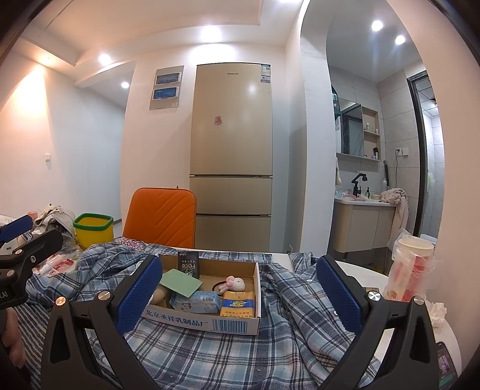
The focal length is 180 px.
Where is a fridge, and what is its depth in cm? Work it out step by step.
Pixel: (230, 154)
Opposite edges: (191, 155), (272, 158)
Span in the image = √((272 - 191)² + (158 - 155)²) = 81 px
Real span ≈ 50.7 cm
Distance = focal length × real span / span in the image = 180 × 50.7 / 81 = 112.7 cm
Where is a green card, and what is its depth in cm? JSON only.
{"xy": [174, 279], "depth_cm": 29.9}
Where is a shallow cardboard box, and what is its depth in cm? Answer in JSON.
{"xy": [214, 271], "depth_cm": 39.7}
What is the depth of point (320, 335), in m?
0.178
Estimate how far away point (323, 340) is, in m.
0.168
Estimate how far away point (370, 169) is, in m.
1.605
